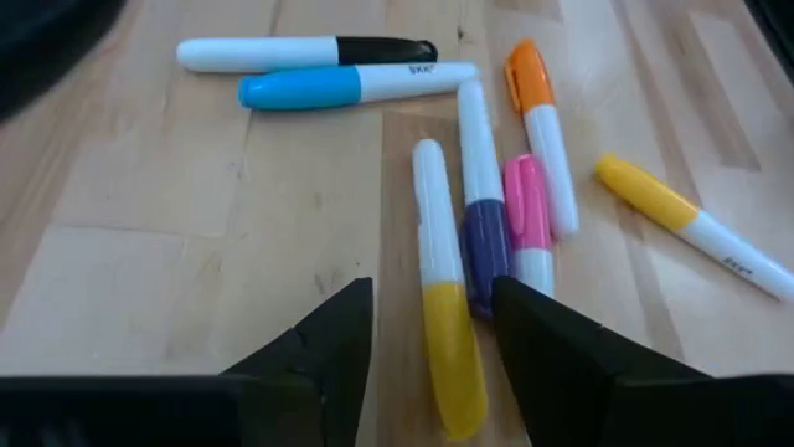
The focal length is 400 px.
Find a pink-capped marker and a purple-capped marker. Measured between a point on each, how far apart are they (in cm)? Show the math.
Pink-capped marker: pixel (525, 179), depth ≈ 13.4 cm
Purple-capped marker: pixel (486, 242), depth ≈ 12.0 cm
Difference across the image ≈ 2.6 cm
Depth difference = 13.4 - 12.0 = 1.4 cm
Straight-line distance = sqrt(difference across the image^2 + depth difference^2) = sqrt(2.6^2 + 1.4^2) = 3.0 cm
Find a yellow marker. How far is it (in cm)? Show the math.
Pixel: (633, 184)
Edges: (689, 241), (708, 213)
Span in pixels = sqrt((708 - 689)^2 + (241 - 213)^2) = 34 px
Physical span ≈ 1.2 cm
Distance from the camera = focal length * physical span / span in pixels = 400 * 1.2 / 34 = 14.1 cm
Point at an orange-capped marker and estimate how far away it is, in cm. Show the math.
Pixel: (525, 68)
Edges: (530, 143), (561, 133)
Span in pixels = sqrt((561 - 530)^2 + (143 - 133)^2) = 33 px
Physical span ≈ 1.2 cm
Distance from the camera = focal length * physical span / span in pixels = 400 * 1.2 / 33 = 14.5 cm
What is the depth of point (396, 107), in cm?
14.7
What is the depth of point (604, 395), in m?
0.059
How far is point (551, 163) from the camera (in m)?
0.142
